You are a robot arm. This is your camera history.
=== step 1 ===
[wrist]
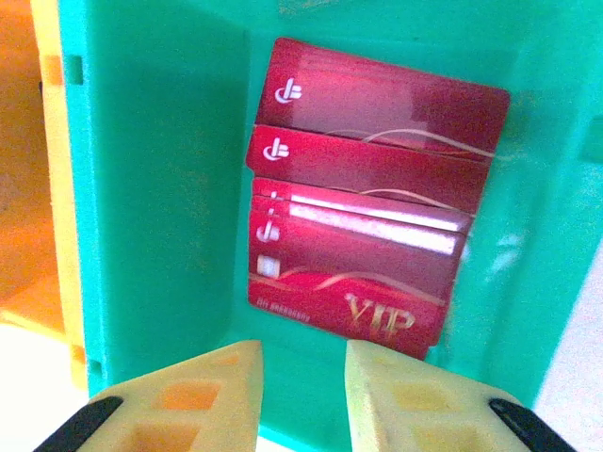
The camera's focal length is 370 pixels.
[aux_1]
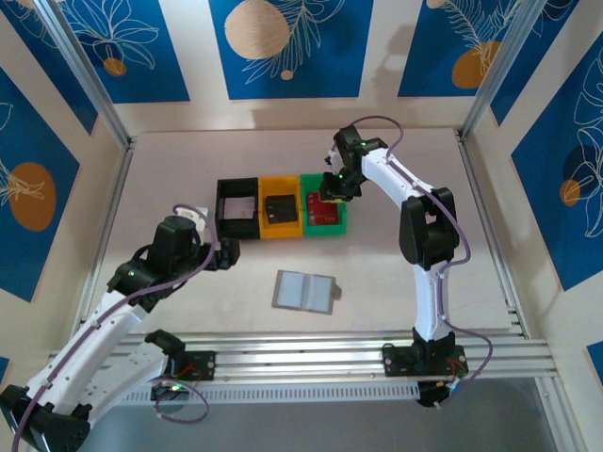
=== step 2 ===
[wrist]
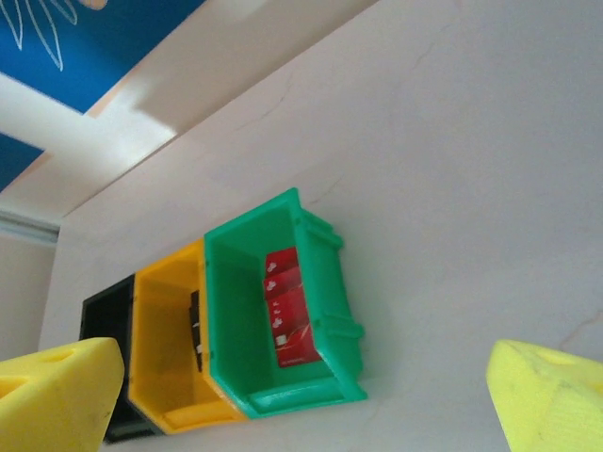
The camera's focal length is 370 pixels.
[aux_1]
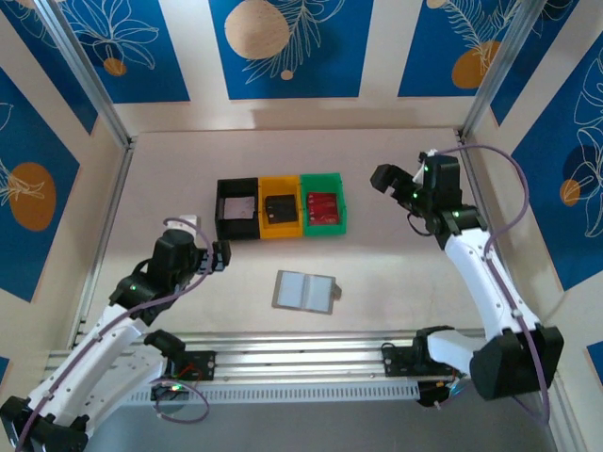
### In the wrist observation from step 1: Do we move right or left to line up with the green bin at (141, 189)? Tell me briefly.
The green bin at (141, 189)? left.

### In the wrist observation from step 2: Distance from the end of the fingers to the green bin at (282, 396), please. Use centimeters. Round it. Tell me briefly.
About 25 centimeters.

